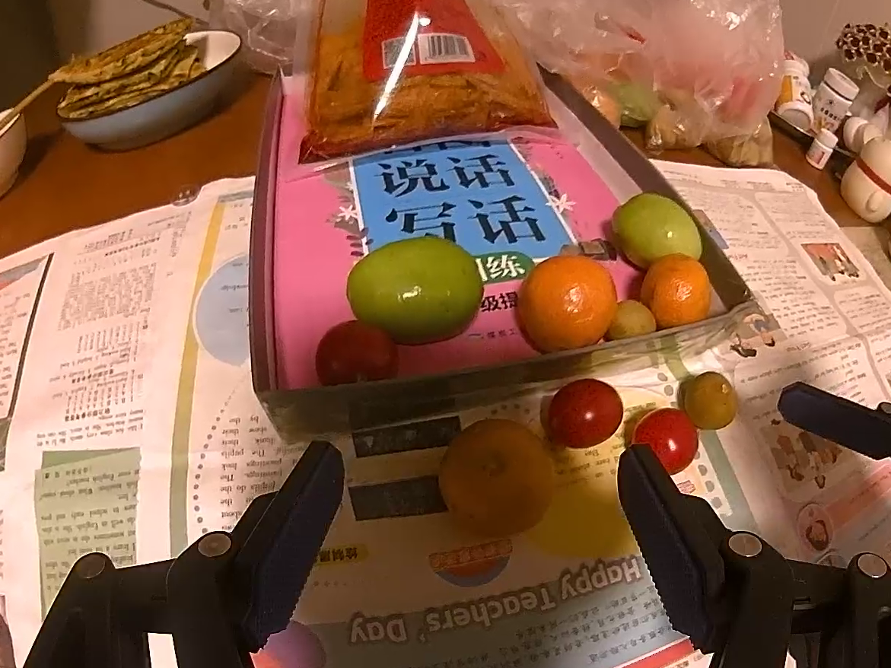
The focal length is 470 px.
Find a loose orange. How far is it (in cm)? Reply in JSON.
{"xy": [496, 485], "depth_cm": 14.5}
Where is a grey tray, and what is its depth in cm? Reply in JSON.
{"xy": [496, 373], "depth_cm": 16.9}
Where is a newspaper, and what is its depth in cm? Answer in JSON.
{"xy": [113, 338], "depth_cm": 18.5}
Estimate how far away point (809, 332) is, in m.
0.26
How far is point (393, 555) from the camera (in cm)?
15.4
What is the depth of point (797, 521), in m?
0.18
